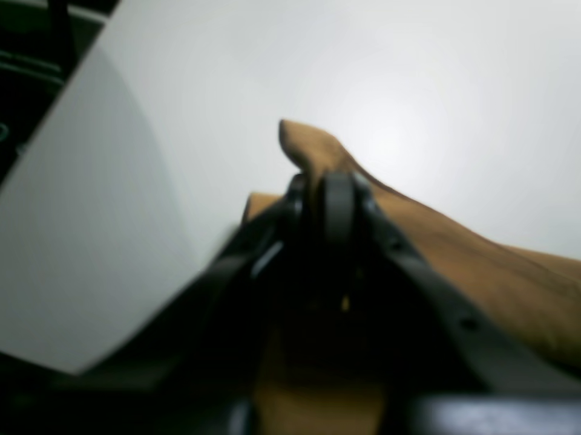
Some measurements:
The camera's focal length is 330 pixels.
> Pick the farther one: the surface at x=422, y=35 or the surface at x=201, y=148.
The surface at x=422, y=35
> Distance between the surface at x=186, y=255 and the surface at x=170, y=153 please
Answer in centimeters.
7.1 cm
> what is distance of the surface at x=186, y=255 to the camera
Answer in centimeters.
20.5 cm
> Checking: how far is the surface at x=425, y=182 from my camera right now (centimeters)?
22.5 cm
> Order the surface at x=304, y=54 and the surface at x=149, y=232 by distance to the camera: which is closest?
The surface at x=149, y=232
